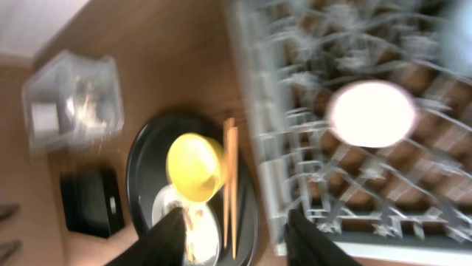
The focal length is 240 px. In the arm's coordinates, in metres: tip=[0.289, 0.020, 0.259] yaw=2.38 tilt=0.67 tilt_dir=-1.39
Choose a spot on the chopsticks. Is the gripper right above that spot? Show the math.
Chopsticks: at (230, 185)
Spot straight below the gripper: (342, 149)
Gap right in the picture ≈ -0.171 m
Gap up in the picture ≈ -0.072 m
Picture right, in the arm's axes = (cos(yaw), sin(yaw)) = (cos(2.38), sin(2.38)) = (-0.724, 0.690)
Picture up, in the arm's axes = (-sin(yaw), cos(yaw)) = (-0.690, -0.724)
Move = gap right · picture right + gap up · picture up = -0.171 · (-0.724, 0.690) + (-0.072) · (-0.690, -0.724) = (0.173, -0.066) m
Target = tip + move = (0.289, 0.020) + (0.173, -0.066) = (0.462, -0.046) m
Distance to move = √(0.173² + (-0.066)²) = 0.185 m
Lined up (within 0.02 m)? 0.185 ≥ 0.02, so no
